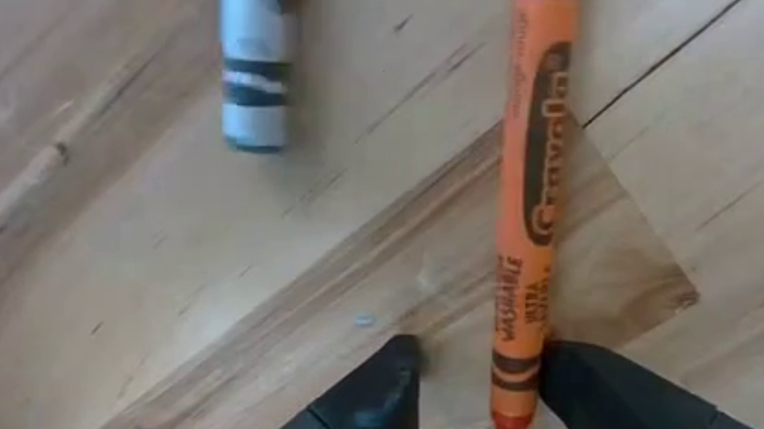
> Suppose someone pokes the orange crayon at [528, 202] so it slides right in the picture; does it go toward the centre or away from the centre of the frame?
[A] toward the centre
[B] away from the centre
[B]
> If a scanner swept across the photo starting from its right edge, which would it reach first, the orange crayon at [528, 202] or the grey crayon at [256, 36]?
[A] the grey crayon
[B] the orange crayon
[B]
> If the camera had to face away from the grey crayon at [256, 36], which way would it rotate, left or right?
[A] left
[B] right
[B]
